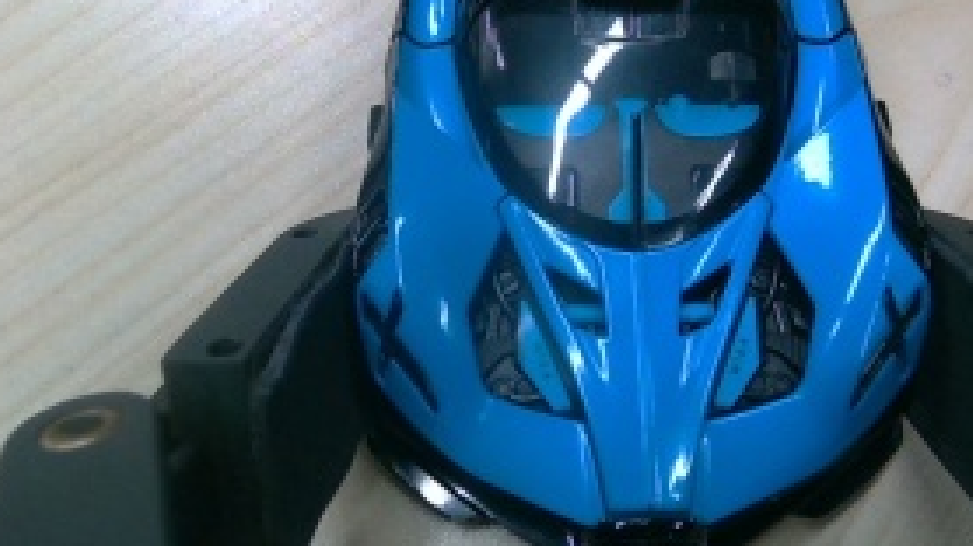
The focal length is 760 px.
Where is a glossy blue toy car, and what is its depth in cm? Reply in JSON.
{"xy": [642, 253], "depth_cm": 7.9}
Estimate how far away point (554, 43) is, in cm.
8.5
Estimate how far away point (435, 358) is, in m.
0.077
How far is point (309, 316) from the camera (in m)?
0.071
